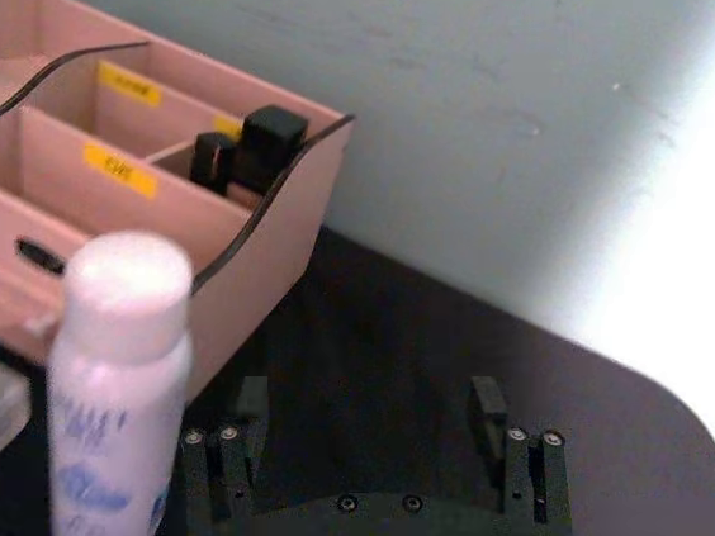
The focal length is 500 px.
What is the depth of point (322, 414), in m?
0.30
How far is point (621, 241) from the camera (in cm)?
41.0
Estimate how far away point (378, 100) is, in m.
0.43
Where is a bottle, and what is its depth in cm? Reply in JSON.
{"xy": [114, 401], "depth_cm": 14.9}
